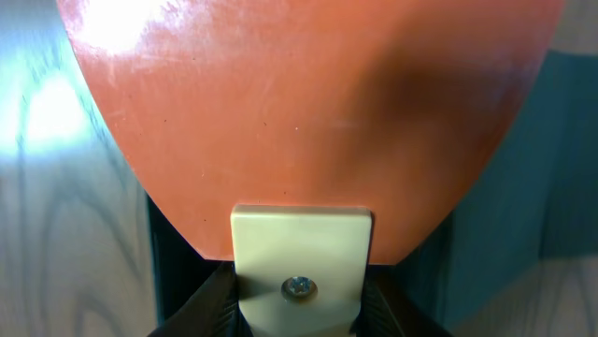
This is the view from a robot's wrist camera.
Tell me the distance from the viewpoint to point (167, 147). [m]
0.068 metres
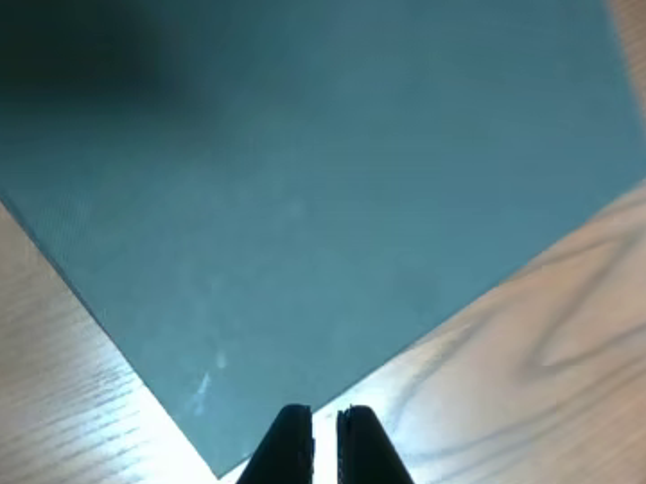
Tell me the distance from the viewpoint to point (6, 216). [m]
0.230 metres
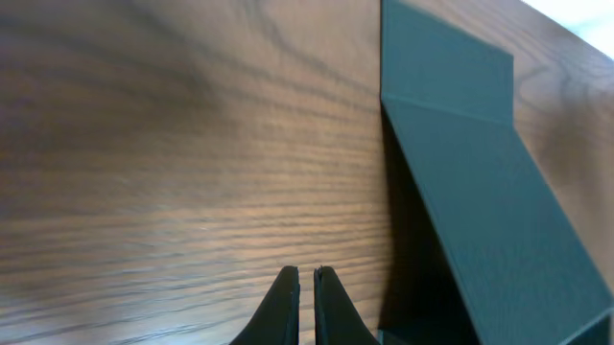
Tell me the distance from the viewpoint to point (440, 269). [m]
0.265 metres
